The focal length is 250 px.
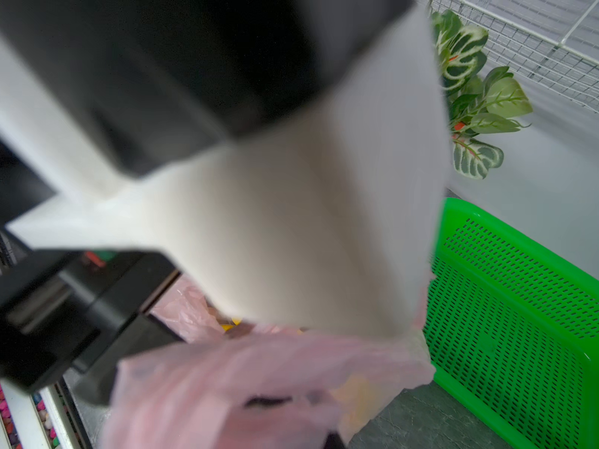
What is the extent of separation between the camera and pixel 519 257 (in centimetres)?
41.8

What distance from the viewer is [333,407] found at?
0.221 ft

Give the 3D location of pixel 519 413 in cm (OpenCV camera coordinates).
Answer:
(30.8, 24.9, 37.5)

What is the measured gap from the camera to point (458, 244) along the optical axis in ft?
1.521

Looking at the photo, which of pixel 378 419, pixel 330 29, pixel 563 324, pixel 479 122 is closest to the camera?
pixel 330 29

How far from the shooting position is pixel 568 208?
466 mm

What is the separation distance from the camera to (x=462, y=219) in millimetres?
435

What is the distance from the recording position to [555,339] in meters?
0.437

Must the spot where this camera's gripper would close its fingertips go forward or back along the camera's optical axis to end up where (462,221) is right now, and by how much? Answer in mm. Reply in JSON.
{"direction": "forward", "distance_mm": 341}

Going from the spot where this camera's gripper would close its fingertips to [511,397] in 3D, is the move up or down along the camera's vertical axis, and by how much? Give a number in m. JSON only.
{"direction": "down", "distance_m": 0.185}

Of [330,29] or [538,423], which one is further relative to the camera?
[538,423]

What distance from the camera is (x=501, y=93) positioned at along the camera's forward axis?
0.247 metres

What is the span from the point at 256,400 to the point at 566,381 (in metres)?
0.566

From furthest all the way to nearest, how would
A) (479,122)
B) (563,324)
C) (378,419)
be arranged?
1. (563,324)
2. (378,419)
3. (479,122)

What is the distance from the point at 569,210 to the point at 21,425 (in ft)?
2.821

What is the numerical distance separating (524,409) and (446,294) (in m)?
0.165

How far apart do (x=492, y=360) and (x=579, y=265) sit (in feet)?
0.906

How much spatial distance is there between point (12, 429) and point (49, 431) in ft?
0.130

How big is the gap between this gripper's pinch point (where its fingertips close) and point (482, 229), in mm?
451

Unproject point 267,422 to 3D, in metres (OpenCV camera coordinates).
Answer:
(-0.008, 0.046, 0.064)

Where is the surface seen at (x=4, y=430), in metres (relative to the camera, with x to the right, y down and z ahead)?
(-0.345, 0.224, 0.283)

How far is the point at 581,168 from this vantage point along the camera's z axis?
1.410 feet

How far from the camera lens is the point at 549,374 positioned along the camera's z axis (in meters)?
0.410

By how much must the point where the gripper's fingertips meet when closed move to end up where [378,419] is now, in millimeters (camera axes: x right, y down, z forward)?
(108, 194, 251)

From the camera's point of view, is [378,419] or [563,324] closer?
[378,419]

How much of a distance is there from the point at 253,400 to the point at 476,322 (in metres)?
0.483

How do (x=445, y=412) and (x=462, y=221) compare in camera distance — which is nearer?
(x=445, y=412)
